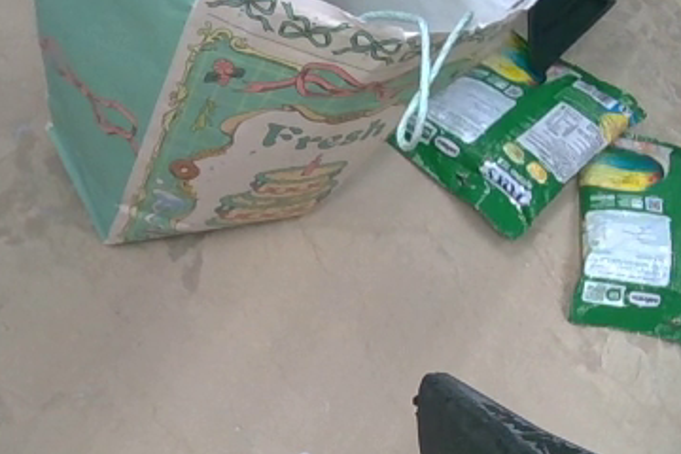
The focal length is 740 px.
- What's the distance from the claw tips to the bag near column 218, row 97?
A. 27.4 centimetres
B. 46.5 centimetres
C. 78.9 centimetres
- A. 27.4 centimetres
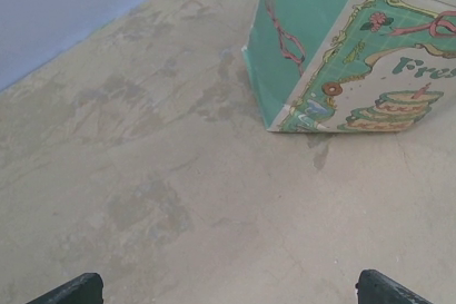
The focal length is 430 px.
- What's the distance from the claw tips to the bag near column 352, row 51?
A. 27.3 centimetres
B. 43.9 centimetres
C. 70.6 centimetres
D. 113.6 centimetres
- A. 27.3 centimetres
